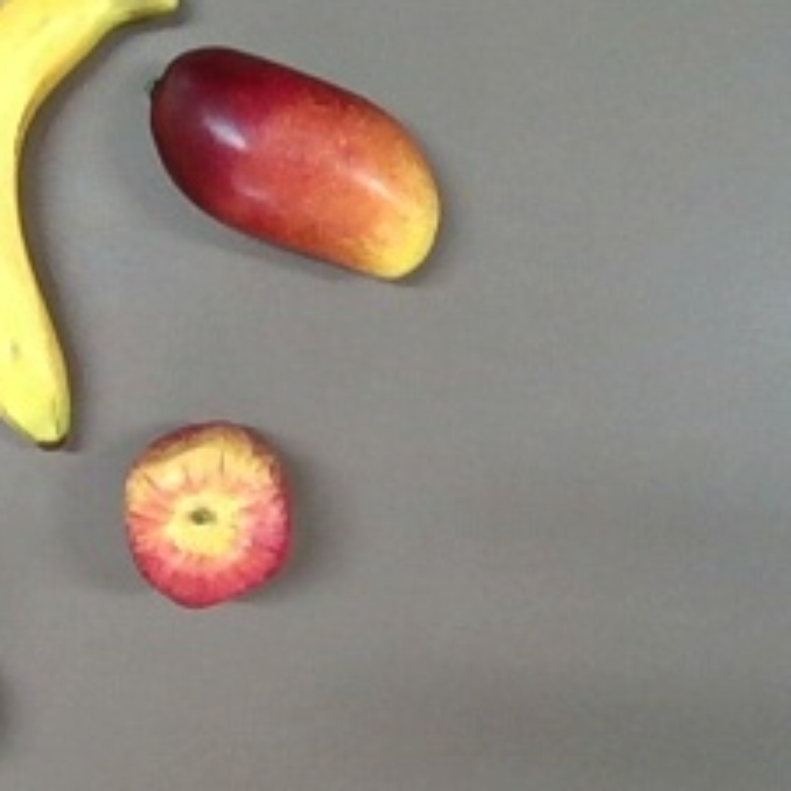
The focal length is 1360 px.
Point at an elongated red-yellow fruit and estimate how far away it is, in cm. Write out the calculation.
Pixel: (278, 152)
Opposite edges: (152, 109), (438, 213)
Size in pixels = √((438 - 152)² + (213 - 109)²) = 304 px
Actual size ≈ 11.6 cm
Distance = focal length · actual size / size in pixels = 1360 · 11.6 / 304 = 51.9 cm
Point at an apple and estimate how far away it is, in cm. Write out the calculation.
Pixel: (208, 488)
Opposite edges: (210, 421), (210, 603)
Size in pixels = 603 - 421 = 182 px
Actual size ≈ 7.0 cm
Distance = focal length · actual size / size in pixels = 1360 · 7.0 / 182 = 52.3 cm
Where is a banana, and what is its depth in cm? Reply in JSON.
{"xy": [43, 22], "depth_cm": 52.1}
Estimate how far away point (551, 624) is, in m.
0.588
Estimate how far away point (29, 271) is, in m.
0.537
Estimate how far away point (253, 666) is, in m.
0.592
